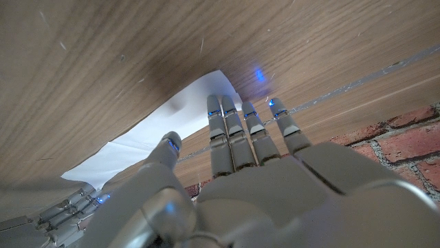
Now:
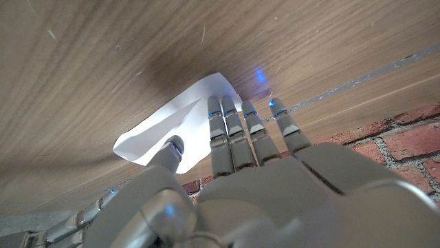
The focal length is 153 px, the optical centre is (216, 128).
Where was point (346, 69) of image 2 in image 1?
[338, 75]
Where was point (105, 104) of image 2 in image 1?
[109, 109]
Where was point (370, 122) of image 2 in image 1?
[365, 126]
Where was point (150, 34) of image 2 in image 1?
[152, 44]
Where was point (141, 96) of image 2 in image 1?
[143, 102]
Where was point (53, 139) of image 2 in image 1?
[57, 143]
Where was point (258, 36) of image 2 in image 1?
[253, 46]
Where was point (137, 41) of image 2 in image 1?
[141, 51]
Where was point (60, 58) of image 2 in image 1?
[69, 67]
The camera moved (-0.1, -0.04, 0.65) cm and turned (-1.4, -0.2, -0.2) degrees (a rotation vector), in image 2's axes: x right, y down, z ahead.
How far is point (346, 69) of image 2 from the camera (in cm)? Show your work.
Match in image 1: (338, 75)
Lens distortion: small, but non-square pixels can throw off triangulation
Depth by eye ≈ 14.8 cm
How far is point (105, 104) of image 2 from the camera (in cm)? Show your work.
Match in image 1: (109, 109)
Lens distortion: small
Corrected for the turn = (109, 109) rotated by (1.4, 0.2, 0.2) degrees = (110, 105)
Shift in x = 110 - 105 = 5 px, too small to triangulate
Depth by eye ≈ 13.1 cm
